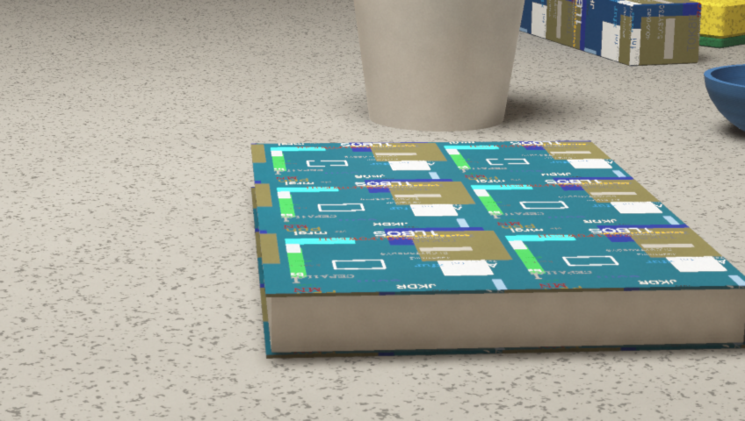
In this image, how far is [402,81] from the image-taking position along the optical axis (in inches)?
27.57

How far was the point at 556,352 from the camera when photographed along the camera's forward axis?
0.41 metres

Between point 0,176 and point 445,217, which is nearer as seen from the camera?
point 445,217

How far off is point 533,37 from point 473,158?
1.509 ft

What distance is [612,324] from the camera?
1.367ft

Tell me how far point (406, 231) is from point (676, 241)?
79 mm

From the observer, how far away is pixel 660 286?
41.4cm

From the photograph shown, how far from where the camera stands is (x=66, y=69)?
0.86 meters

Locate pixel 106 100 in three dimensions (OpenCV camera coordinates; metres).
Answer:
(-0.131, -0.054, 0.772)

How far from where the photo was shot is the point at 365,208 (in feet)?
1.62

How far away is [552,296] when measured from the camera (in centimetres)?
41.3

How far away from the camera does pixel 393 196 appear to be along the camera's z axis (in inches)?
19.98

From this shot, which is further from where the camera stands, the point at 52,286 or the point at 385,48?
the point at 385,48

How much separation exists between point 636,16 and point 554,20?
10.3 cm

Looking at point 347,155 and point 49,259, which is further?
point 347,155

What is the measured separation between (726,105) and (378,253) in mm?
295

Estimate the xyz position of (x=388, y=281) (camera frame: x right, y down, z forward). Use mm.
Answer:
(4, 19, 416)
